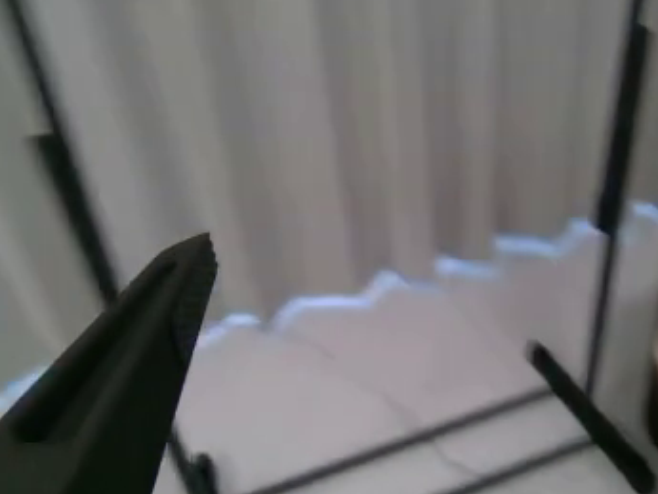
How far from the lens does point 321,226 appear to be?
1426mm

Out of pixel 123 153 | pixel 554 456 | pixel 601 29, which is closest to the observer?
pixel 554 456

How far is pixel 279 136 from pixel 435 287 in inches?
21.58

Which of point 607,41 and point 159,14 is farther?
point 607,41

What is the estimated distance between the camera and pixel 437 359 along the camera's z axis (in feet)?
4.411

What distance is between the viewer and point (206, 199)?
1317 mm

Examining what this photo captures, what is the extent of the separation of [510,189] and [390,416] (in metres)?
0.665

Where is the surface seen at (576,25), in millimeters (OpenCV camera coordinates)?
(563, -502, 1362)

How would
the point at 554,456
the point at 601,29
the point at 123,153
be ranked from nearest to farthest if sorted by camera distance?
the point at 554,456 → the point at 123,153 → the point at 601,29

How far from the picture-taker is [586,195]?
1620 millimetres

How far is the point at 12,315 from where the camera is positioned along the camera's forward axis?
1336mm

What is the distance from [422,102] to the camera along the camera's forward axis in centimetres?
132.8

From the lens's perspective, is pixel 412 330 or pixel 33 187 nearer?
pixel 33 187

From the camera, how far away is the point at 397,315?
1.480 metres

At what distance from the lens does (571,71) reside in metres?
1.409

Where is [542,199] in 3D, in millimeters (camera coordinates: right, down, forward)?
(558, -124, 1568)

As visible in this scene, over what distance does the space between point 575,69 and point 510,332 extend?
0.638 metres

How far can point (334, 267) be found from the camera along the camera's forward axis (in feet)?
4.866

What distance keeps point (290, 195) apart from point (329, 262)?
194 mm

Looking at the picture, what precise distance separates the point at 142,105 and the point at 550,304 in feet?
3.276

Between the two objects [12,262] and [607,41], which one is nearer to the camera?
[12,262]

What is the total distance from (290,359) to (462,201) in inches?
21.82

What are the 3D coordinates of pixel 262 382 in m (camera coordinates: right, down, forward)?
(-0.139, 0.292, 1.346)
